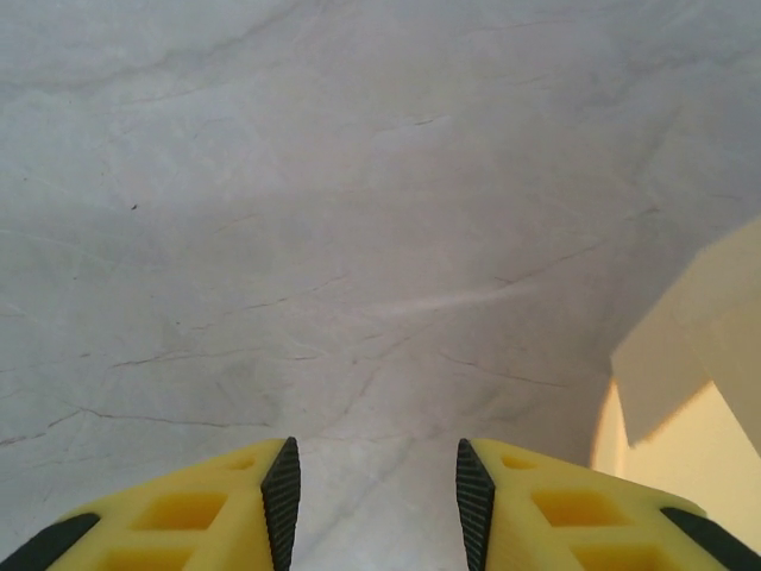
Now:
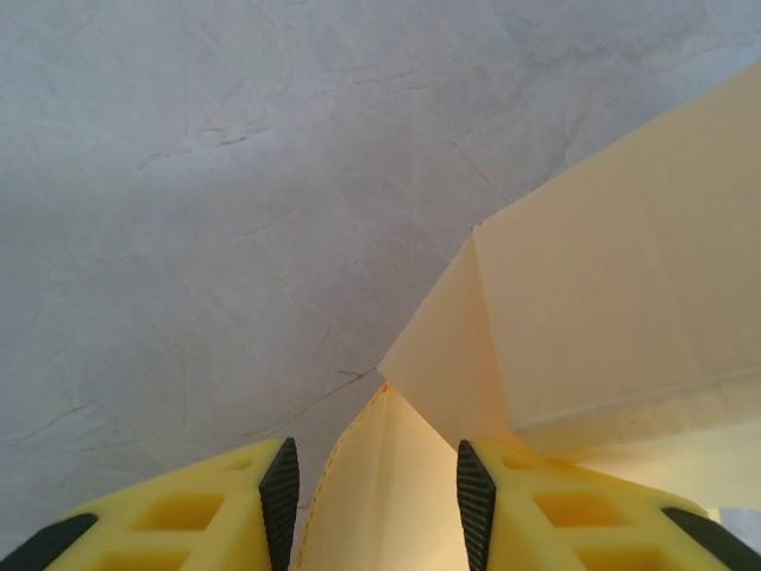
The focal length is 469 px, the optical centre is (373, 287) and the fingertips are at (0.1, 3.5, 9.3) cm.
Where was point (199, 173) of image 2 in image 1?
[404, 141]
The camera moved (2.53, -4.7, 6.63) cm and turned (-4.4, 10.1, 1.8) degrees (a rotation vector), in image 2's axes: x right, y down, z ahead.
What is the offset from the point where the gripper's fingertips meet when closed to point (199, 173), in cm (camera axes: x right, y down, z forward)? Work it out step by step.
Match in image 1: (404, 141)
Lens distortion: small
With the camera's turn undone = (404, 141) rotated by (4.4, -10.1, -1.8) degrees = (315, 100)
Parallax in x = 315 - 199 = 116 px
Pixels from centre = 315 - 373 = -58 px
Depth = (focal length * move right - pixels from centre * move ahead) / parallax = (469 * 2.53 - (-58) * 6.63) / 116 = (1186.57 - (-384.54)) / 116 = 1571.11 / 116 = 13.5 cm
Right of the camera = (x - centre x) * depth / focal length = (199 - 373) * 13.5 / 469 = -5.0 cm
Down from the camera = (y - centre y) * depth / focal length = (173 - 287) * 13.5 / 469 = -3.3 cm
Offset = (right, down, depth) - fingertips = (-5.0, -3.3, 13.5) - (0.1, 3.5, 9.3) = (-5.1, -6.8, 4.2) cm
Would closing now pinch that exact spot? no
